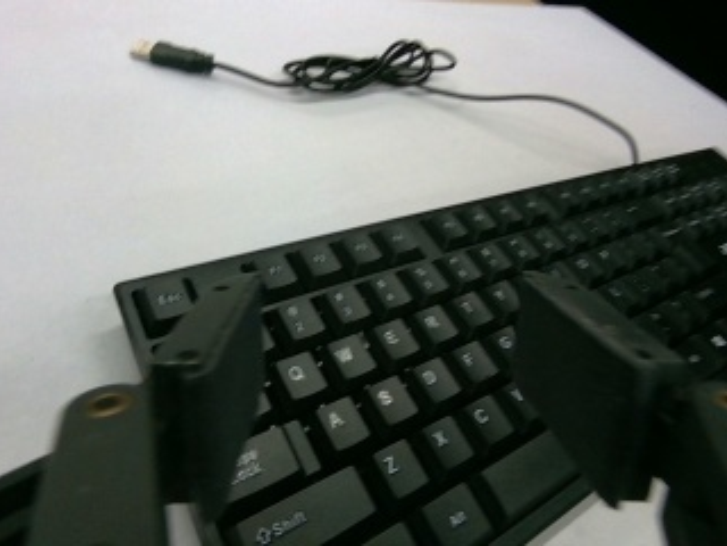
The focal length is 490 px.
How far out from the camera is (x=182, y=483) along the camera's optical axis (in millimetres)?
69

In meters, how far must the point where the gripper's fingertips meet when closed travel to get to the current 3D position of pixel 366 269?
0.08

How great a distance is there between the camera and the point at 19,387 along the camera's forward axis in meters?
0.15

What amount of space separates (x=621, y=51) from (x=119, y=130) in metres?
0.54

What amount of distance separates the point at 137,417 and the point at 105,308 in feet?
0.41

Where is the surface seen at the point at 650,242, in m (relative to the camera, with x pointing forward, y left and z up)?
(0.260, -0.150, 0.016)

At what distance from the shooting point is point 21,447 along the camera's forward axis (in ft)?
0.45

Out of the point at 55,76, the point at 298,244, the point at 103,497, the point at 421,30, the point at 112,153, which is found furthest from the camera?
the point at 421,30

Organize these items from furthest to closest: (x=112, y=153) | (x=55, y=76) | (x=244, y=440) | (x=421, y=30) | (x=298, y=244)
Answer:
(x=421, y=30)
(x=55, y=76)
(x=112, y=153)
(x=298, y=244)
(x=244, y=440)

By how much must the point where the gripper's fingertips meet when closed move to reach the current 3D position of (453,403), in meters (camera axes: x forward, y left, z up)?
(0.053, -0.023, -0.037)

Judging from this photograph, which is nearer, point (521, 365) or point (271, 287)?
point (521, 365)

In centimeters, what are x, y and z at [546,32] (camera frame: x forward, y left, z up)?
(51.3, -18.9, 24.8)

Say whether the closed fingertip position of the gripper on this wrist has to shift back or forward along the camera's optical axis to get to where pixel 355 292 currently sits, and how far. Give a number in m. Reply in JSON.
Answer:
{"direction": "forward", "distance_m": 0.066}

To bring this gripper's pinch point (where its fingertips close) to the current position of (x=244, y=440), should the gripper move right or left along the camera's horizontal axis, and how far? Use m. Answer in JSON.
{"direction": "left", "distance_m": 0.028}

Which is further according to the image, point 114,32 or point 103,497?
point 114,32

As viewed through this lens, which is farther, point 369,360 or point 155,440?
point 369,360

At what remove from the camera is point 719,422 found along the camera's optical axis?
0.201 ft

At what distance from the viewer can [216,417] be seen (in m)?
0.07

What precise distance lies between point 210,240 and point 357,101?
159 millimetres

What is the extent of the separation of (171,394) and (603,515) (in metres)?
0.17

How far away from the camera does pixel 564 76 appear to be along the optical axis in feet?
1.46

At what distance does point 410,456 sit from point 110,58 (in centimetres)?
26.7

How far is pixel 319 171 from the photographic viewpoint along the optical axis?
0.844 ft

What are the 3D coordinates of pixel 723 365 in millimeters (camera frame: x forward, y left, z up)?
(218, -157, -40)

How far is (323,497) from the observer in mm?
133

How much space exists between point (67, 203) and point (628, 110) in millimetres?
436

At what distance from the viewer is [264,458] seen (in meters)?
0.13
